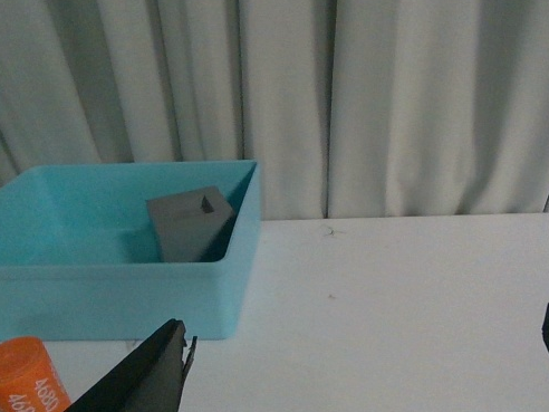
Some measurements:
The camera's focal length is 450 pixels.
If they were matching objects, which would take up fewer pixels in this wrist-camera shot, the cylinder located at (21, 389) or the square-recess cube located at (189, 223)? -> the square-recess cube
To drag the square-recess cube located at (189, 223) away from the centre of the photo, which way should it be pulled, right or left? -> left
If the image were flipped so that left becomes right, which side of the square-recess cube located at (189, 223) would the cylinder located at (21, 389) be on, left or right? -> right
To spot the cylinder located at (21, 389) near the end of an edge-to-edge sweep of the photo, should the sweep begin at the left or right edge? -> right
